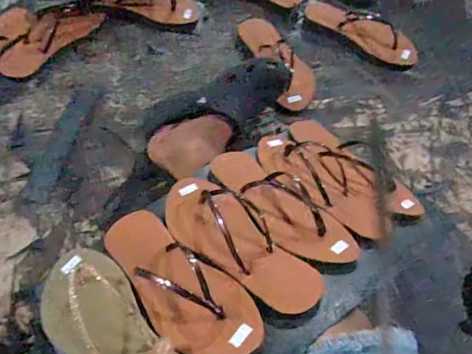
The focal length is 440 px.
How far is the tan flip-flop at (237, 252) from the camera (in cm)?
52.4
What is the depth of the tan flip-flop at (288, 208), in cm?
57.1
